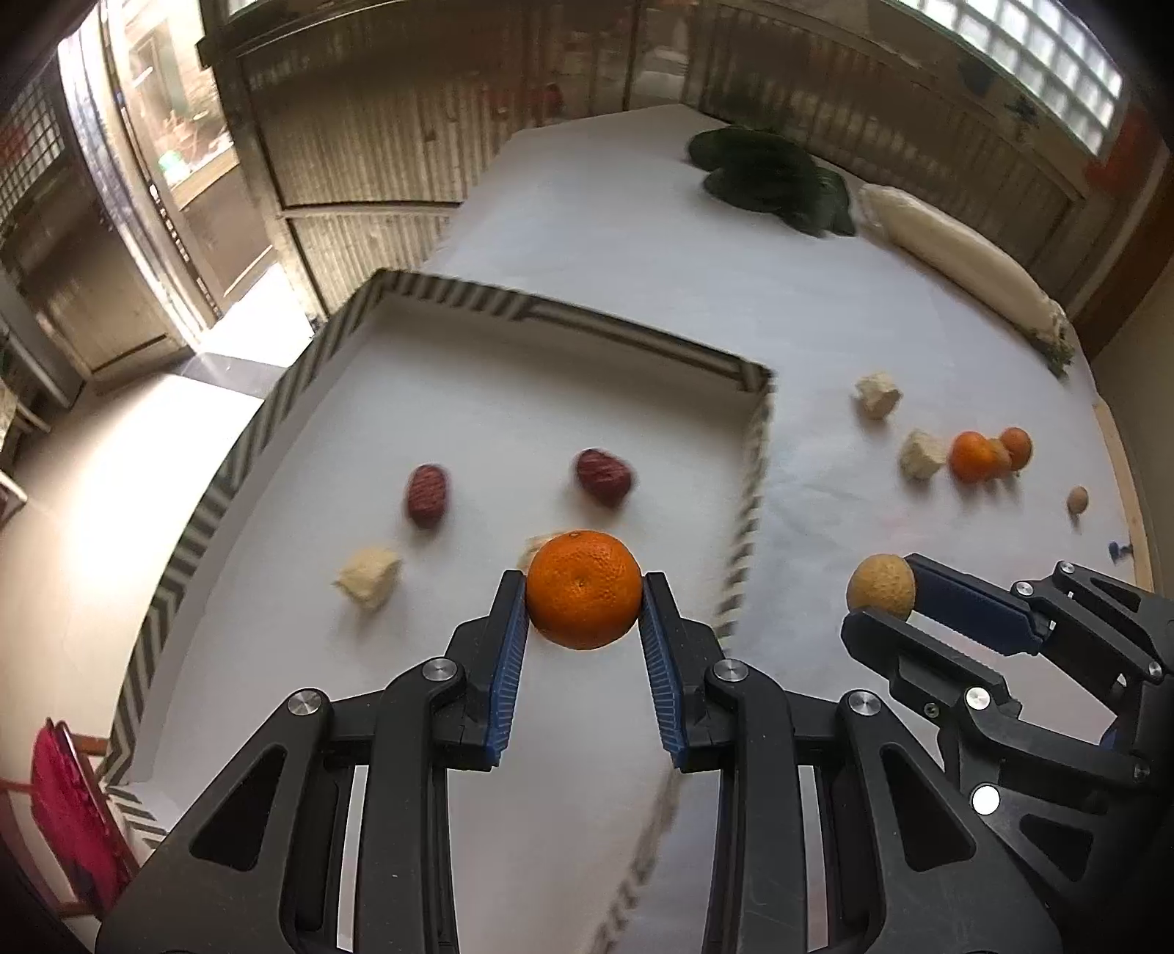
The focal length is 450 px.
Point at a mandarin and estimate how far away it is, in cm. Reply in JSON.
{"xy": [584, 591], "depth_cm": 10.5}
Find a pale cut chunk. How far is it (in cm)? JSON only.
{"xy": [369, 577], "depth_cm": 15.1}
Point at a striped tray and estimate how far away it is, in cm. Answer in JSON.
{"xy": [558, 318], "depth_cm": 21.5}
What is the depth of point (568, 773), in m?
0.14
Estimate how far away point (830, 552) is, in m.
0.19
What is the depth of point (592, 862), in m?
0.13
